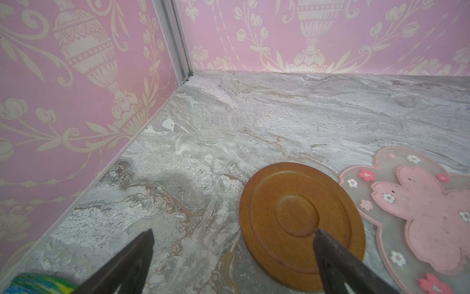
For someone standing behind the camera and facing the same way, is the brown wooden disc to their right or left of the pink flower near x=368, y=175?

left

With columns numbered from the right edge, is the column shift that would bring the pink flower near x=368, y=175 to the centre positive or negative?

positive

